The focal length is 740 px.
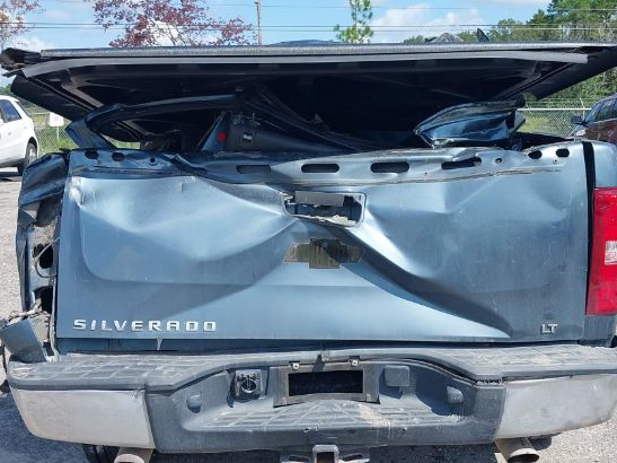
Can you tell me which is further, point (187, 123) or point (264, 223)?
point (187, 123)

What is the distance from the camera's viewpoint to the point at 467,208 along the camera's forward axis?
2.90m

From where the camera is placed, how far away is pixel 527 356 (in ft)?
9.38

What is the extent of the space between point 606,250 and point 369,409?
115cm

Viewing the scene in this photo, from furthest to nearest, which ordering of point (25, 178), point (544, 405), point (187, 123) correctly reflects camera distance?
point (187, 123) → point (25, 178) → point (544, 405)

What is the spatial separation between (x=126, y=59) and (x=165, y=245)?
74 centimetres

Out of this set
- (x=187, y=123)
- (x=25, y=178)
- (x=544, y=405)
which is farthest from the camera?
(x=187, y=123)

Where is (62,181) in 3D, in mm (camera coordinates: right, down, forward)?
(-1056, -217, 3247)

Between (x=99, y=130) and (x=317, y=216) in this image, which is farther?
(x=99, y=130)

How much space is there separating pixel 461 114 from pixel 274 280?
45.1 inches

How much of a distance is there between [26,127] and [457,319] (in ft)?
55.0

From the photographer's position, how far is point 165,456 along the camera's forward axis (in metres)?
3.96

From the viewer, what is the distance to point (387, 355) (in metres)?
2.83

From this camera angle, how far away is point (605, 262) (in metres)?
2.96

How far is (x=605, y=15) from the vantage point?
61737 millimetres

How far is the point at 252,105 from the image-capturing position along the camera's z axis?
333 centimetres

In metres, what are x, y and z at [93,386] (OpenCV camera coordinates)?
(-0.77, 0.56, 2.73)

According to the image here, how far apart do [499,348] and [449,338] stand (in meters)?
0.22

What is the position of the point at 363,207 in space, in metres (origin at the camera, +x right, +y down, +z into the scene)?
(0.22, -0.10, 2.91)

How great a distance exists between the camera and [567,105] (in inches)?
1292

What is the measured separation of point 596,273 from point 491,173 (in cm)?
60

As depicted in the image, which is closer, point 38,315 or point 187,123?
point 38,315

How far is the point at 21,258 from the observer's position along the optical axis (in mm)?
3238
